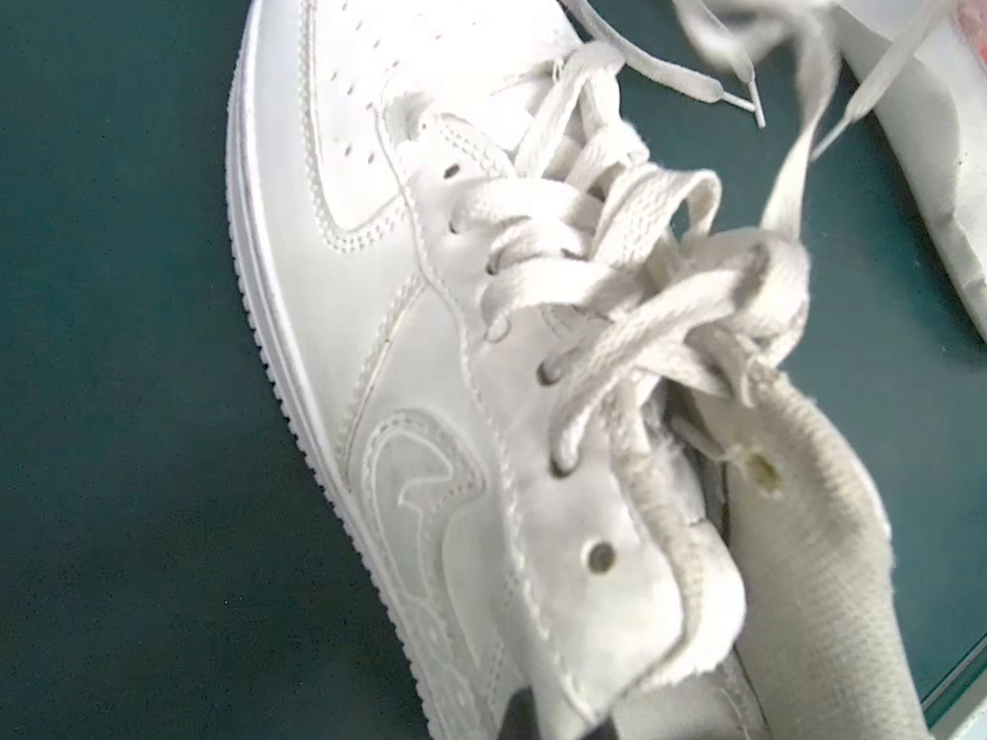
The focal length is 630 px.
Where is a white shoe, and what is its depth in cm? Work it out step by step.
Location: (503, 343)
Edges: (337, 510), (789, 382)
Apparent size = √((789 − 337)² + (510 − 382)²) = 470 px
Physical size ≈ 8.9 cm
Distance from the camera = focal length × physical size / apparent size = 630 × 8.9 / 470 = 11.9 cm
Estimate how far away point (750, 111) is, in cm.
25.4
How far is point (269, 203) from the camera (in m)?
0.133
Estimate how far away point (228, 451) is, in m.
0.157
